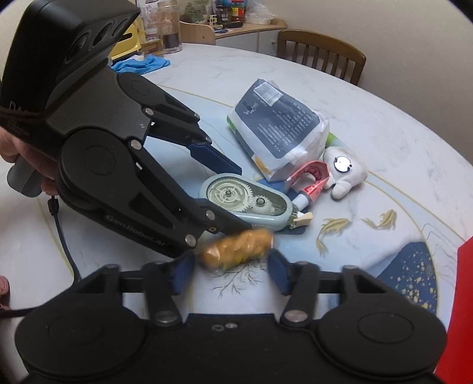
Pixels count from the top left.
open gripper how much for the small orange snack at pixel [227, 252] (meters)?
0.020
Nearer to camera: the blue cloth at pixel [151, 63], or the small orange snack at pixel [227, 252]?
small orange snack
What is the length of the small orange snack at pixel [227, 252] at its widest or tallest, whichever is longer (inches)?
2.1
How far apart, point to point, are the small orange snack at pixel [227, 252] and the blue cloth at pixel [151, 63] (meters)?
0.530
